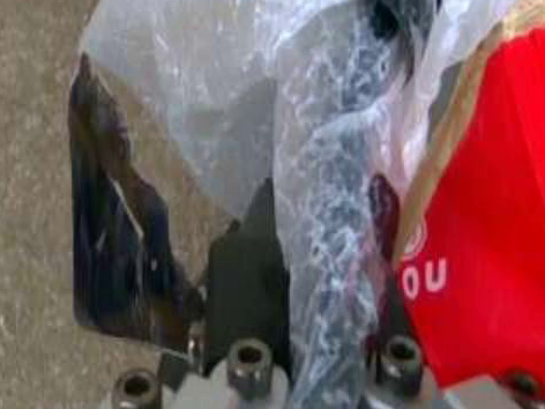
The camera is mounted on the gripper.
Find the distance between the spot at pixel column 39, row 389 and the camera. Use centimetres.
Approximately 28.7 cm.
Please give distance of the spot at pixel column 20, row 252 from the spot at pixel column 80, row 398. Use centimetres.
Approximately 6.8 cm.
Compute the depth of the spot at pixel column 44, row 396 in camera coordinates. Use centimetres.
Approximately 28.6 cm.
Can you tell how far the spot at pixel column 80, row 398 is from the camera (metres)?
Approximately 0.293 m.
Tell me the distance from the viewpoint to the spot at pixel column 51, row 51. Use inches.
Approximately 12.8 in.
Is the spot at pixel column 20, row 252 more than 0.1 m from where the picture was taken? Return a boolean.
True
